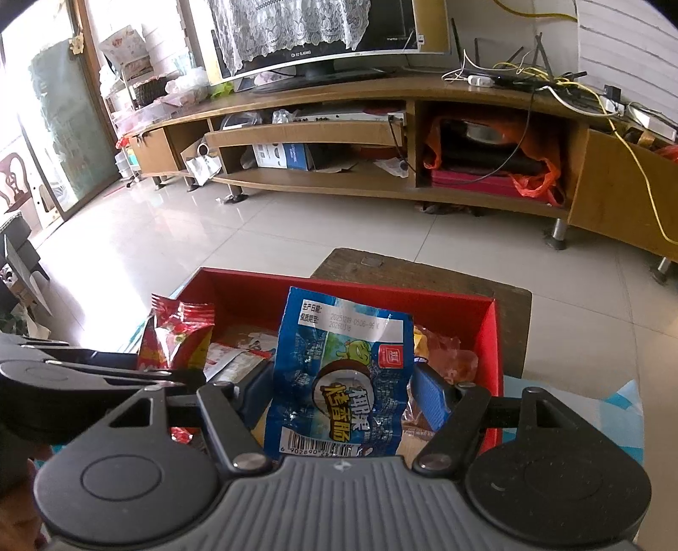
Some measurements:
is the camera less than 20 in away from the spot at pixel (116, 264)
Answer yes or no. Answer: No.
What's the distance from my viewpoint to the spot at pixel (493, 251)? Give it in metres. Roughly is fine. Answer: 0.74 m.
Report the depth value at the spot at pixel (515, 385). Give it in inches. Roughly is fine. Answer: 10 in.
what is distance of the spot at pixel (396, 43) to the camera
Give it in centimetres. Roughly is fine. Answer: 65 cm.
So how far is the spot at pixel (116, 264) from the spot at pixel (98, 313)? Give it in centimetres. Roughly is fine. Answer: 28 cm.
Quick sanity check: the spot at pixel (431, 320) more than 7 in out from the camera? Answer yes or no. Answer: Yes.
